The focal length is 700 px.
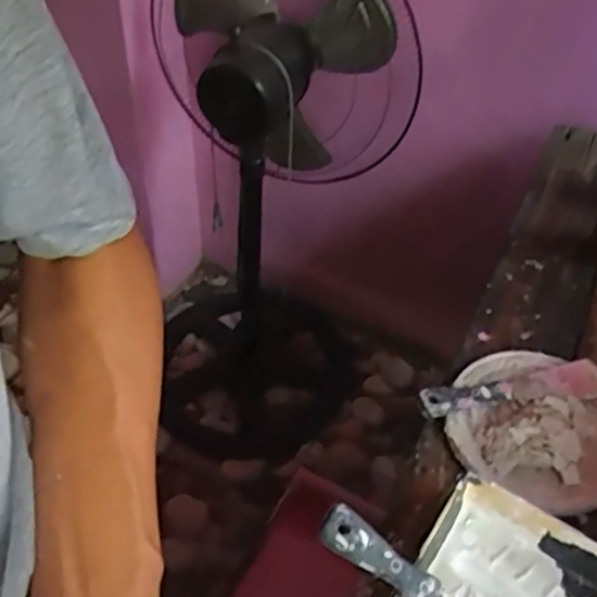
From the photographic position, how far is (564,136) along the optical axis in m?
1.087

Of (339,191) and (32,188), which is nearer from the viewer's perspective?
(32,188)

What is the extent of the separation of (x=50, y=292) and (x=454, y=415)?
0.451 meters

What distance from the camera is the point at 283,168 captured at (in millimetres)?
1304

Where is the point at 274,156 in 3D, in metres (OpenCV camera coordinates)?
(-0.043, -0.254, 1.244)

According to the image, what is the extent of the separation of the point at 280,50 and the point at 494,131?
0.370 metres

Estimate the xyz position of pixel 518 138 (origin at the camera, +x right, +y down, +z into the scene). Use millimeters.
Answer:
(335, -244, 1035)

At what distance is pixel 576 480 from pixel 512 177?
1.997 feet

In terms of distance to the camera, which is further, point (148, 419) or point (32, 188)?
point (148, 419)

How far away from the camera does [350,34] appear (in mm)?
1066

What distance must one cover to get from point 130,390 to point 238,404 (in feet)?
4.416

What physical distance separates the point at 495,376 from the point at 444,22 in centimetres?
56.3

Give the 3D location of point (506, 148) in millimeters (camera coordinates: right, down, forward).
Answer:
(331, -239, 1084)

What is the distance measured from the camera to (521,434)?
66.8 cm

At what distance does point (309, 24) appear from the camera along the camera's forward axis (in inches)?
43.05

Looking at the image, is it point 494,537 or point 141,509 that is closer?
point 141,509

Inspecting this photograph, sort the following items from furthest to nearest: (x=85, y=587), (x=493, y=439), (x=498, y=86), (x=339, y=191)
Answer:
(x=339, y=191) → (x=498, y=86) → (x=493, y=439) → (x=85, y=587)

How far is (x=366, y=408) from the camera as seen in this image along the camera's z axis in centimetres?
166.0

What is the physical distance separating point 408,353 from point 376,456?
0.315 meters

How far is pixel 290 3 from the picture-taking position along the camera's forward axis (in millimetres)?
1110

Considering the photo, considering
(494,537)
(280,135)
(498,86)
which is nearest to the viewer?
(494,537)

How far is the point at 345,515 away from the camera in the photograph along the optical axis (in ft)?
1.680

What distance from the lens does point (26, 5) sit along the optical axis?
269 mm
